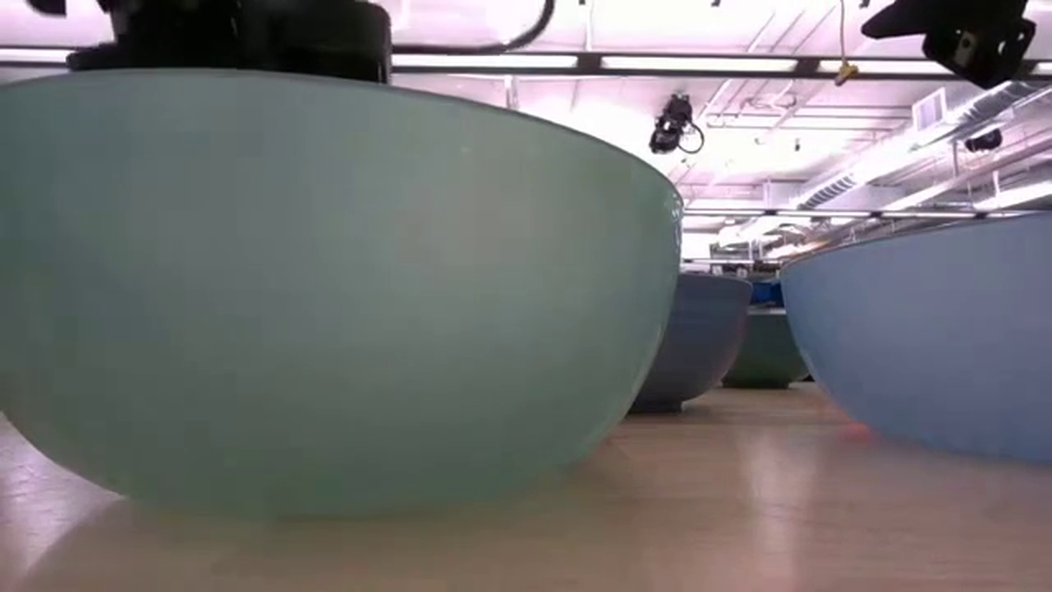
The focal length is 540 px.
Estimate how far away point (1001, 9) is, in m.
0.28
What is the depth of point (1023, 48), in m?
0.31
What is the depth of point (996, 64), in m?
0.32
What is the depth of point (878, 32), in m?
0.29
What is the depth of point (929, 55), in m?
0.36
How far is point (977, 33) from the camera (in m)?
0.31
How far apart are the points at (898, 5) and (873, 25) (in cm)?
1.9
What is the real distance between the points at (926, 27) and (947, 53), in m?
0.08
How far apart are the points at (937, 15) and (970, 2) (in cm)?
1.9
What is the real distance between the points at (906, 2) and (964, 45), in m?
0.08
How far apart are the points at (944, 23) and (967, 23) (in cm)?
1.3
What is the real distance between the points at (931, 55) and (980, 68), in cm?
3.0
